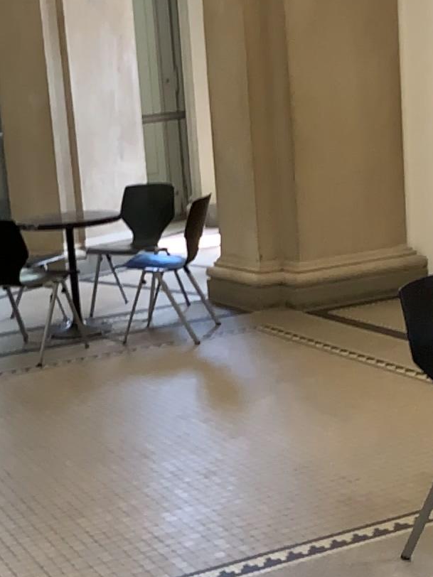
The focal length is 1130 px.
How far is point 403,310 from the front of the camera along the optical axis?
340 centimetres

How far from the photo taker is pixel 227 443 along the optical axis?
454 cm

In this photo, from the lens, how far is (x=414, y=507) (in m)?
3.78

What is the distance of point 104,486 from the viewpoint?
4158 millimetres

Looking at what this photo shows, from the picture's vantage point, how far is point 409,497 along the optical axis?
3.91 meters

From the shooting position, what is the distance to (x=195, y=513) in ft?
12.6

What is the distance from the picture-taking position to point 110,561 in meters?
3.52
